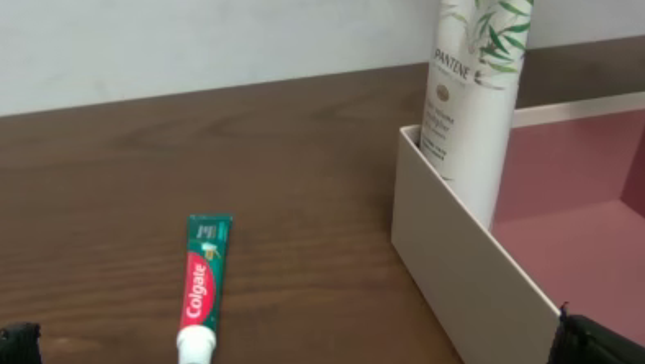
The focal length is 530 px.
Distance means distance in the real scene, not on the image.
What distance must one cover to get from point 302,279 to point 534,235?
17.0 cm

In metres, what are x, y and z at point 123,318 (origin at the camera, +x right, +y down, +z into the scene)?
(-0.123, 0.085, 0.324)

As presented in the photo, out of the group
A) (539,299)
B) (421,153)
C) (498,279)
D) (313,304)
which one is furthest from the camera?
(313,304)

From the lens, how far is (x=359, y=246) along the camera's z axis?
0.381 meters

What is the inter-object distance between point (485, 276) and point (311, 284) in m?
0.122

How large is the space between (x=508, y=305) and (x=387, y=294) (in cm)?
10.5

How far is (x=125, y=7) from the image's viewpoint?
53.5 cm

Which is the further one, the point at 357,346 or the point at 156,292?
the point at 156,292

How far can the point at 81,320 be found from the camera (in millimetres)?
323

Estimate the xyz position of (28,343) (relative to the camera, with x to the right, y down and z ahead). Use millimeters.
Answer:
(-51, 28, 89)

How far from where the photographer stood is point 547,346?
8.72 inches

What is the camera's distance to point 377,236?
390 mm

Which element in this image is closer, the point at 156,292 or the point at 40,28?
the point at 156,292

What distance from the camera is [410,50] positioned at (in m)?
0.656

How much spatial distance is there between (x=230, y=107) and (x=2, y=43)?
0.799ft

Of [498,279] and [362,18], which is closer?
[498,279]

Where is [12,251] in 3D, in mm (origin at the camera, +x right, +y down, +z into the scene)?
(-227, 51, 375)

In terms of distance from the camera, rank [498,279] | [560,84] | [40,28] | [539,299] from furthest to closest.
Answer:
[560,84] → [40,28] → [498,279] → [539,299]

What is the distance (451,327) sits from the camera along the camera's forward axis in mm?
313

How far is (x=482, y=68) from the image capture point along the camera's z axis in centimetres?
27.0

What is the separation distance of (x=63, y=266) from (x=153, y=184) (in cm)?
10.9

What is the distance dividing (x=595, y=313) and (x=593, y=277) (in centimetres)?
3.2

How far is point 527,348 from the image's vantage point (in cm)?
23.9
